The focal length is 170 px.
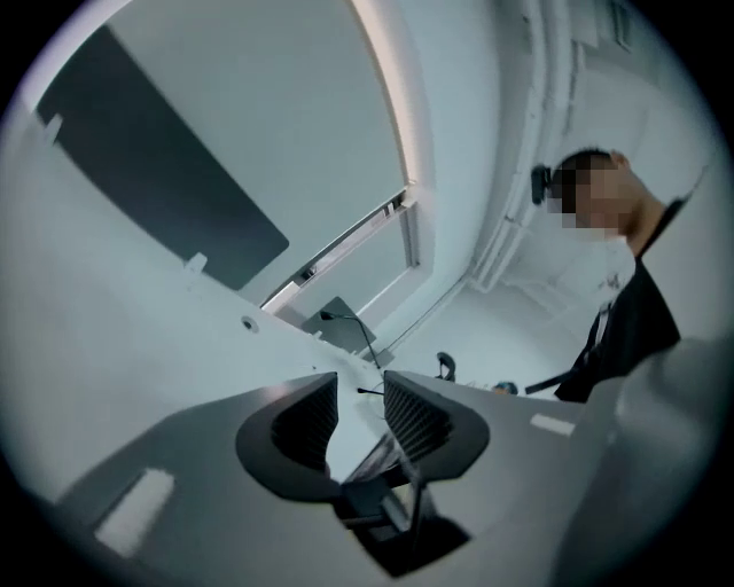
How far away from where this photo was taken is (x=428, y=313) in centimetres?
252.0

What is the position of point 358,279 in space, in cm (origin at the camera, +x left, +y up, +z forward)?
(5.1, 9.5, 126.1)

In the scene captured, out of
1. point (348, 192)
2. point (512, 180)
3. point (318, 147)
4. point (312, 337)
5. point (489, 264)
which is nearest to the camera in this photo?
point (318, 147)

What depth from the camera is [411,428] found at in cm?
8.3

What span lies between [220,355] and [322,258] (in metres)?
0.83

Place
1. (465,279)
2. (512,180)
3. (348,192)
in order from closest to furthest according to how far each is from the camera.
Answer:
(348,192), (512,180), (465,279)

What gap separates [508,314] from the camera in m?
2.24

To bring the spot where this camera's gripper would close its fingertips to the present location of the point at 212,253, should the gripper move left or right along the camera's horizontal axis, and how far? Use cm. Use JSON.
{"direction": "left", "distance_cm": 42.3}

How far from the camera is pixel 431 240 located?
4.067 ft

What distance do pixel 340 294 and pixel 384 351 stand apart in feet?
5.07

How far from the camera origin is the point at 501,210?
145.2 cm

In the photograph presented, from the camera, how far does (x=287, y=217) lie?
631 mm

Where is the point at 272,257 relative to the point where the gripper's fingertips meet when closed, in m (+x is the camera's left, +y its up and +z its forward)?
(0.298, 0.162, 0.387)

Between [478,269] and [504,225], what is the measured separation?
36.44 inches

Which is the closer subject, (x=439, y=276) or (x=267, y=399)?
(x=267, y=399)

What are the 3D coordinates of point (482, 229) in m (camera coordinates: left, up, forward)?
(-1.449, 0.773, 1.834)

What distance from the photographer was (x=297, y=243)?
29.18 inches

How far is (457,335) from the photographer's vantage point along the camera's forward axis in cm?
239.1

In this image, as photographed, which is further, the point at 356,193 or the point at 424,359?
the point at 424,359

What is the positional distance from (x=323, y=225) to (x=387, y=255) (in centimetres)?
63.4

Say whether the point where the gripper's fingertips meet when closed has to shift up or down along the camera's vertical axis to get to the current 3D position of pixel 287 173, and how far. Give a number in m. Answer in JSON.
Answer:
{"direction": "up", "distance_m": 0.483}

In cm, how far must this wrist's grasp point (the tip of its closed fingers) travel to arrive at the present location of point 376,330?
154.6

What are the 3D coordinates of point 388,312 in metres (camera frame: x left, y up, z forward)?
(-0.215, -0.192, 1.603)

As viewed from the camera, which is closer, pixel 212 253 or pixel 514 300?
pixel 212 253

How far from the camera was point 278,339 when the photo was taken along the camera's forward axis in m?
0.57

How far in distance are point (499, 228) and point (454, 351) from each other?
1.77 meters

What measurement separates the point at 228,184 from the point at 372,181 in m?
0.65
